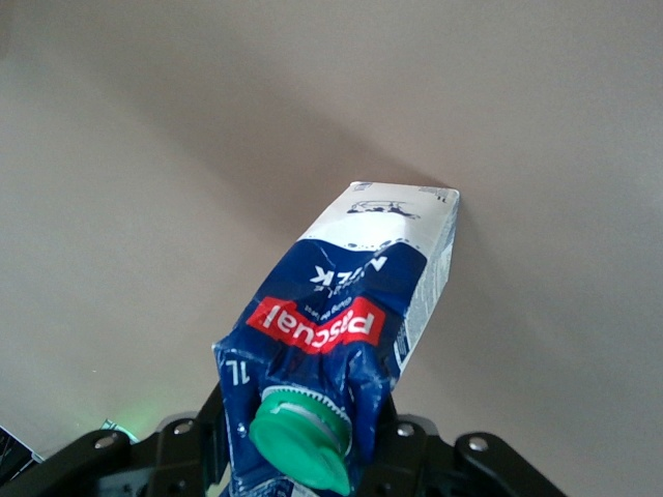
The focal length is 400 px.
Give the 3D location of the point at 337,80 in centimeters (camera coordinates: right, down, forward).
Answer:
(0.2, -10.8, 25.5)

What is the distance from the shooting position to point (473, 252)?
27.5cm

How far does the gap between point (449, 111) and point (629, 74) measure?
91 millimetres

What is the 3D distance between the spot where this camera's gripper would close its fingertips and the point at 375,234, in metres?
0.076

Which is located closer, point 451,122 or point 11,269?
point 451,122

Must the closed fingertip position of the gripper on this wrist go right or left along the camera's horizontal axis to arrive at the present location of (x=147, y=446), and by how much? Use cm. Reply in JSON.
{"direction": "left", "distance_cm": 4.2}

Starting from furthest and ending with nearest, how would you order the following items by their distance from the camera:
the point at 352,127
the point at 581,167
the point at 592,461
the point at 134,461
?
the point at 592,461
the point at 352,127
the point at 581,167
the point at 134,461

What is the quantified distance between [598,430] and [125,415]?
1.788 ft

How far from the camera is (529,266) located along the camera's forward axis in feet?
0.873

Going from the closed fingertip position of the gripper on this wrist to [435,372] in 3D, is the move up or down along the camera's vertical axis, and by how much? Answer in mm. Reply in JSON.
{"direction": "down", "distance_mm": 41}

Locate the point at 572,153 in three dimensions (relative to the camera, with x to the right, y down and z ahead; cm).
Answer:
(13.7, -5.6, 22.9)

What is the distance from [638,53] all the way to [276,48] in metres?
0.202

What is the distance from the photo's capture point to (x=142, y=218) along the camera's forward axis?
0.365 m

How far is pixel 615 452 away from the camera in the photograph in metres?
0.308

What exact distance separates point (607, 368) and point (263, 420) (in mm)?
270

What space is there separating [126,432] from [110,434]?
542mm

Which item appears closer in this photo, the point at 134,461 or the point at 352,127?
the point at 134,461

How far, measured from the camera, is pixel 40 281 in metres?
0.464

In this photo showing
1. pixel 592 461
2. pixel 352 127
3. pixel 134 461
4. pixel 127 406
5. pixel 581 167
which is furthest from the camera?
pixel 127 406

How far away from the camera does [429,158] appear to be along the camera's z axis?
257 mm

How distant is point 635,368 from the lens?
0.895 feet

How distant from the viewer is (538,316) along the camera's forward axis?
28.0cm

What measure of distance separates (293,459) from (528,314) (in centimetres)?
22.2

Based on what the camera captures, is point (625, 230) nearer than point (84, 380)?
Yes

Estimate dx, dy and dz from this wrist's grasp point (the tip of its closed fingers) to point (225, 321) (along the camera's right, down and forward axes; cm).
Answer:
(-9.5, 1.0, 22.5)

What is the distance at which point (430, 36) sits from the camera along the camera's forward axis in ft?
0.746

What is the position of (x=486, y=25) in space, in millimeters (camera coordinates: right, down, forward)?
(83, -122, 216)
